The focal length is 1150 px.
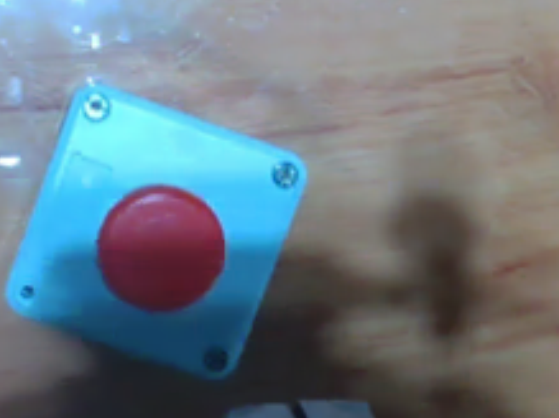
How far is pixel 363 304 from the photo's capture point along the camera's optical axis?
0.418 metres

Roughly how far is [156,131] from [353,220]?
10.7cm

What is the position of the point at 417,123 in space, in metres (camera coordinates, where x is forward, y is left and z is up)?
(0.412, -0.047, 0.030)

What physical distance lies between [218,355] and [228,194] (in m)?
0.047

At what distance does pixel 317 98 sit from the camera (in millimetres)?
404

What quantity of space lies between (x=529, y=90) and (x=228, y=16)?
107mm

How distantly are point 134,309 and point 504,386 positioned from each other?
0.160 m

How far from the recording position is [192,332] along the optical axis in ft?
1.097

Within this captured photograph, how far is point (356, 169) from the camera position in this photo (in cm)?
41.0

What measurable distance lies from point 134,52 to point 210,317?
0.350ft

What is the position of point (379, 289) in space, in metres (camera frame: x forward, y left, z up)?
(0.418, -0.034, -0.028)

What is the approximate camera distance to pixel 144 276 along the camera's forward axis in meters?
0.314

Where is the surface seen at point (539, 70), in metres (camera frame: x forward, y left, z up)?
(0.417, -0.088, 0.048)

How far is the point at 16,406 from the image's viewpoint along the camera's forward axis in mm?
401

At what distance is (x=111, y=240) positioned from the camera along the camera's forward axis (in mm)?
309

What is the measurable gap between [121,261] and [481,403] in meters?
0.173

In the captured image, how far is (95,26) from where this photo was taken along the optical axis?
1.272 feet

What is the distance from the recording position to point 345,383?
0.420 m
